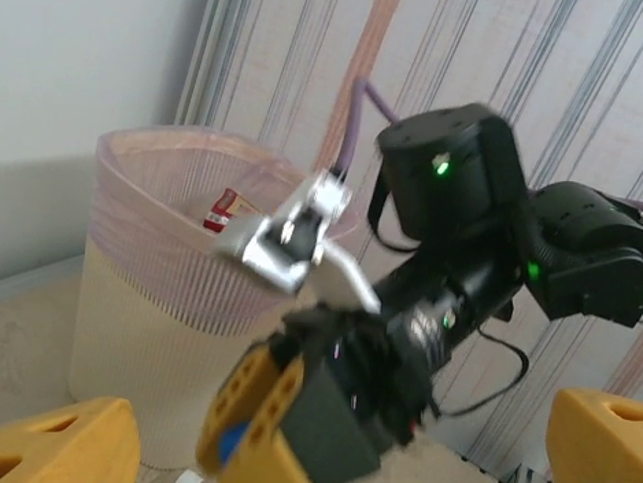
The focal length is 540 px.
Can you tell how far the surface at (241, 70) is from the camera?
About 0.864 m.

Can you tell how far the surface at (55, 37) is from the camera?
About 0.704 m.

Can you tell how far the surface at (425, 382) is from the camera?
About 0.247 m.

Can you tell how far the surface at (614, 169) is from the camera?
About 0.669 m.

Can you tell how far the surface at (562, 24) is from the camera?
About 0.656 m.

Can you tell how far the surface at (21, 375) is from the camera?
About 0.629 m.

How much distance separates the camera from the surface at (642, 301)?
About 0.294 m.

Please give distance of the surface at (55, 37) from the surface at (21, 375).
About 0.433 m.

